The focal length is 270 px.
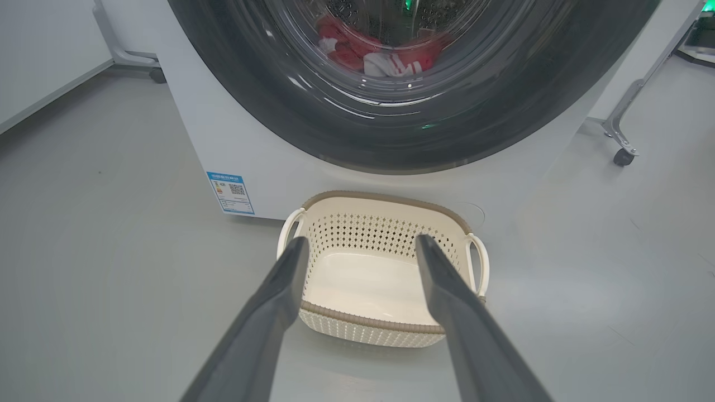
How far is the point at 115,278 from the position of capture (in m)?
0.472

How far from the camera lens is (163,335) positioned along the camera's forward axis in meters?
0.418

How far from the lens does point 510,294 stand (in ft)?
1.714

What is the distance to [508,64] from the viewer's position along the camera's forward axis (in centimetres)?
30.3

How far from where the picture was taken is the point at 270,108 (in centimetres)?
34.7

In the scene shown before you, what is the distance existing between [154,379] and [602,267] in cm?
86.9

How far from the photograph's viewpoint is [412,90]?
0.367 metres

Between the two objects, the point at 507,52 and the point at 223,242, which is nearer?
the point at 507,52

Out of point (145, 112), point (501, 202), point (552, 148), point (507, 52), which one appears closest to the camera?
point (507, 52)

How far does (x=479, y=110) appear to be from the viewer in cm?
33.0

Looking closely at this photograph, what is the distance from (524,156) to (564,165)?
23.48 inches

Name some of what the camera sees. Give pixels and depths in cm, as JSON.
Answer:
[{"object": "washing machine door", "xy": [346, 140], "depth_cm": 37.3}, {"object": "wheeled frame leg", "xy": [620, 156], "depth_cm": 87.5}, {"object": "clothes", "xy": [391, 58], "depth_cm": 37.8}]

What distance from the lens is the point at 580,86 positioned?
29.0cm

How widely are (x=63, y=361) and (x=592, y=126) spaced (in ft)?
5.012

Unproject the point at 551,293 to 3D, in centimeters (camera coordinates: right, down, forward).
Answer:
(38.2, 16.0, 53.2)

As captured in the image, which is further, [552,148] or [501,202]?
[501,202]

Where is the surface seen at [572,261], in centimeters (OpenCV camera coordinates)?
(47.3, 10.5, 59.3)

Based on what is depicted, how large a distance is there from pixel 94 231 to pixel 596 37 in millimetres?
845
